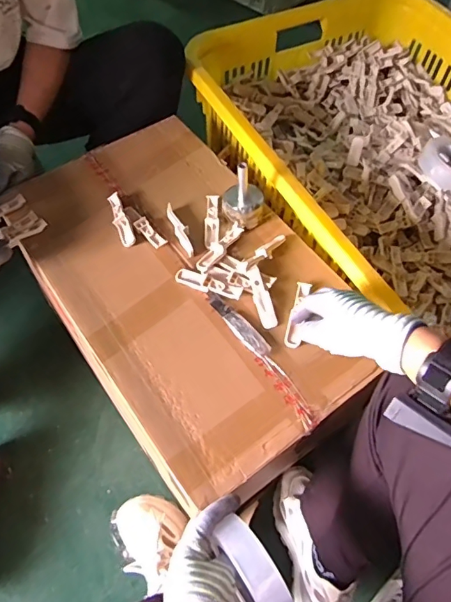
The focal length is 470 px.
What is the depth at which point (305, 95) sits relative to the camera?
3.453 ft

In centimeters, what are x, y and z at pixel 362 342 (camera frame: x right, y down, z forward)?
(14.6, 4.4, 50.5)

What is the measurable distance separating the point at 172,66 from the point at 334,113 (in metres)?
0.382

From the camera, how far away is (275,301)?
2.205 ft

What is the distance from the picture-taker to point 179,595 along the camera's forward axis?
0.455 m

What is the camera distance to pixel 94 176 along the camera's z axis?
2.611 feet

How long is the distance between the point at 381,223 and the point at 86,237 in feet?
1.659

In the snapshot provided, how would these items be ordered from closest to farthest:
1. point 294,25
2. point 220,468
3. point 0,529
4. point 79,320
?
point 220,468
point 79,320
point 0,529
point 294,25

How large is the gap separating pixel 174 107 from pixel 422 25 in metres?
0.625

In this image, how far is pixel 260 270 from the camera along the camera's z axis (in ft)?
2.263

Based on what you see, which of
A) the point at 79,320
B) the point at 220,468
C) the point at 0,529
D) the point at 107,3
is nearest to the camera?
the point at 220,468

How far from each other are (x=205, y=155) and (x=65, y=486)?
0.642 metres

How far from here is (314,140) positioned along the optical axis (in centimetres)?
99.4

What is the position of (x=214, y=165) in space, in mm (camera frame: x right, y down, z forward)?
(-19, -231, 811)

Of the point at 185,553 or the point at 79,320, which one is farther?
the point at 79,320

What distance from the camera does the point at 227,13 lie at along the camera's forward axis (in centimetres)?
177.4

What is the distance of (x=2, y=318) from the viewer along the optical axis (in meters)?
1.044

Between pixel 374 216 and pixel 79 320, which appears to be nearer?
pixel 79 320

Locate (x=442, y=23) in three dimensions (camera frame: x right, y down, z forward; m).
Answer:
(0.465, -0.595, 1.017)

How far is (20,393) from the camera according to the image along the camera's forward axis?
963mm

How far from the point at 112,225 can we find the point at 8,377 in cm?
46.1

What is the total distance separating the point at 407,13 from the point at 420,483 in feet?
3.414

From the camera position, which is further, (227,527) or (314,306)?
(314,306)
